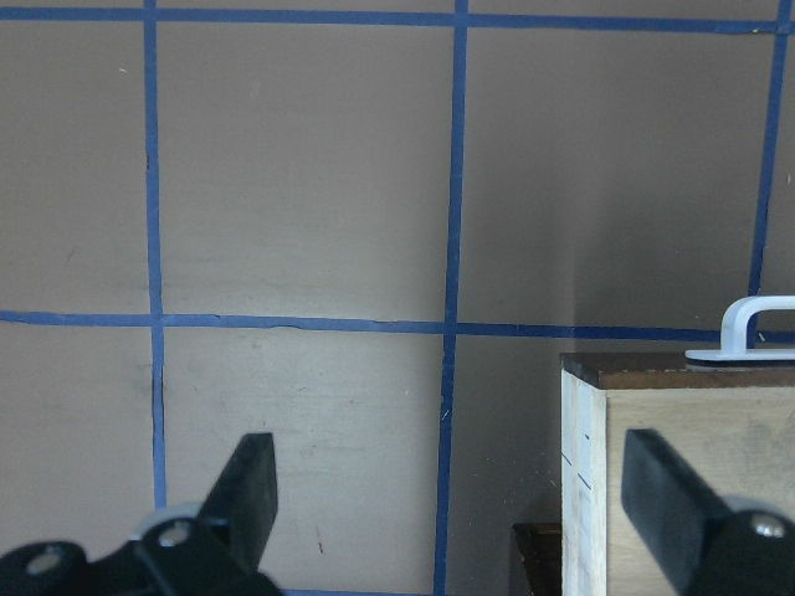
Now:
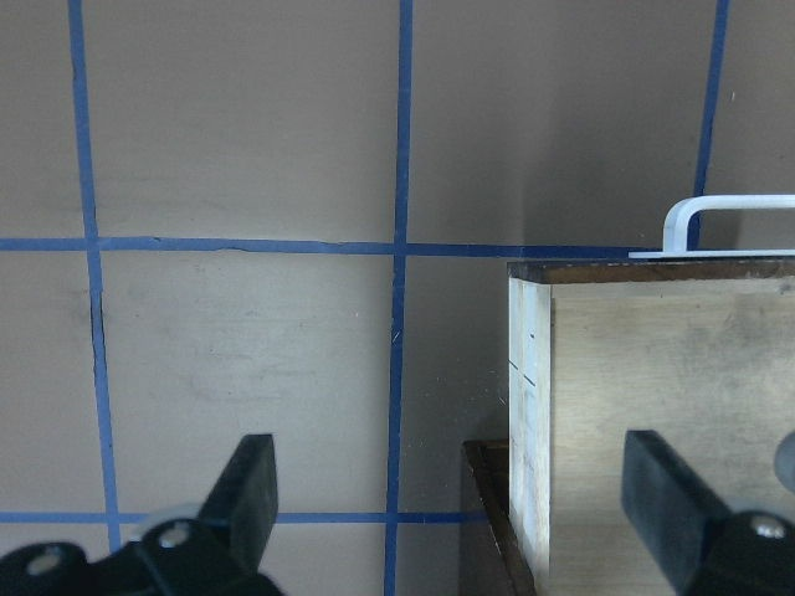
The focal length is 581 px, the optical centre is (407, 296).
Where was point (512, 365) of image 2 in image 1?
[565, 459]
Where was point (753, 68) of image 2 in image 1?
out of view
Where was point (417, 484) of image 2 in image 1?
[465, 566]
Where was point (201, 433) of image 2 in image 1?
hidden
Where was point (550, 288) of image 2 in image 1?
[606, 392]
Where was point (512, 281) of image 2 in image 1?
[565, 374]
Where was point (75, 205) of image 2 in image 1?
[142, 284]
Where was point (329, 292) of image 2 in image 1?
[380, 370]
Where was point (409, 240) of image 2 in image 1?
[459, 319]
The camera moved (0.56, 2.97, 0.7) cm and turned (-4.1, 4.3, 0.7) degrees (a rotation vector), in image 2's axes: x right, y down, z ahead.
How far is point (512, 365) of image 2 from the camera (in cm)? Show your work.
Match in image 1: (565, 459)
Lens distortion: small
Without the rotation = (565, 459) rotated by (4.1, -4.3, -0.7) degrees = (518, 411)
Parallax in y = 411 - 365 = 46 px
Pixels from centre = 411 - 296 = 115 px
Depth = (focal length * move down - pixels from centre * move ahead) / parallax = (581 * 2.97 - 115 * 0.7) / 46 = (1725.57 - 80.5) / 46 = 1645.07 / 46 = 35.8 cm
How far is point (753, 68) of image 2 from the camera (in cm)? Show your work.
Match in image 1: out of view, so can't triangulate
Estimated depth: about 44.9 cm
